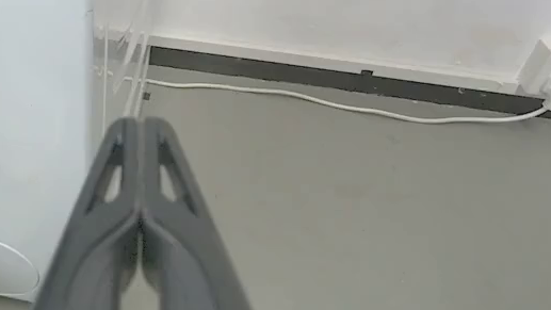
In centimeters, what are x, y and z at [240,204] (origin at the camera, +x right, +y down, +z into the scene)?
(-5.4, 7.0, 79.1)

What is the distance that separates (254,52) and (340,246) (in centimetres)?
37.2

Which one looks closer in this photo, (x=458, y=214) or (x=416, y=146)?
(x=458, y=214)

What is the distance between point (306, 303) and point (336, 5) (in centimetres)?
48.5

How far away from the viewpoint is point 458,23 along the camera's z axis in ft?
3.141

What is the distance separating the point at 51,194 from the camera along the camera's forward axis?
436mm

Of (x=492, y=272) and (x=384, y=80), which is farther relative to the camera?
(x=384, y=80)

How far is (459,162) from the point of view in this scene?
0.967m

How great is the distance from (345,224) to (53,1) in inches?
23.32

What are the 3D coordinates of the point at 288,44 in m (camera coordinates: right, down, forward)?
(0.021, -0.199, 0.956)

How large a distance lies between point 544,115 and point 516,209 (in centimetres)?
28.1

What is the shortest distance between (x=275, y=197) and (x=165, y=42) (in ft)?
1.152

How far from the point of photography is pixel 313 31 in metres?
0.942

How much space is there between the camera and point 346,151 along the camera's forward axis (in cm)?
92.6

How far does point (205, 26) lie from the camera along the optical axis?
91.7 centimetres

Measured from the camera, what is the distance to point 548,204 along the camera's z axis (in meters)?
0.946

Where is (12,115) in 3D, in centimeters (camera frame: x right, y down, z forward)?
(-20.2, -2.9, 37.2)

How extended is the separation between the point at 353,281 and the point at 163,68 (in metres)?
0.501

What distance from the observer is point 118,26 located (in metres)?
0.438

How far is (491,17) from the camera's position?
956 millimetres
